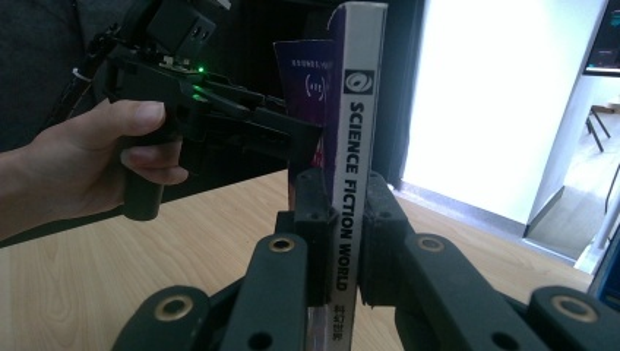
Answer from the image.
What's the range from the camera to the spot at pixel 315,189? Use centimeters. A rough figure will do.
Around 10 centimeters.

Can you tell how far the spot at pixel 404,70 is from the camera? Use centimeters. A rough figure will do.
Roughly 137 centimeters.

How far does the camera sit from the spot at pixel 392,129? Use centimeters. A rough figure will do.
Depth: 147 centimeters.

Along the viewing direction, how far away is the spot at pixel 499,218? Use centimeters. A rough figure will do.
It's about 167 centimeters away.

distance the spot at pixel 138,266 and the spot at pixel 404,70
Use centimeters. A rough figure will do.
Close to 130 centimeters.

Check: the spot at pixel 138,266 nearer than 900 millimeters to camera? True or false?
true

